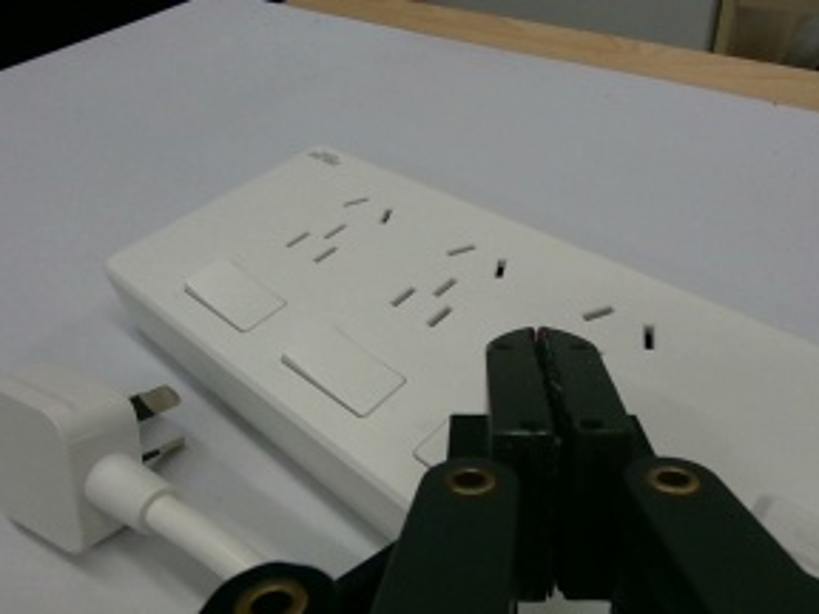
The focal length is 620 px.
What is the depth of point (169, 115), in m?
0.307
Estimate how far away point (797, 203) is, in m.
0.216
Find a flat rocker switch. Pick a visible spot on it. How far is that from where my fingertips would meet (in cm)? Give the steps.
Where the fingertips would meet: at (531, 376), depth ≈ 11.2 cm
Flat rocker switch: at (342, 368), depth ≈ 14.0 cm
Forward = object depth - fingertip depth = 14.0 - 11.2 = 2.8 cm
Right of the fingertips ≈ -4.0 cm
Down from the fingertips ≈ 0.0 cm
Distance = √(forward² + right² + down²) = √(2.8² + (-4.0)² + 0.0²) = 4.9 cm
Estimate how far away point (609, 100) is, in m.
0.283
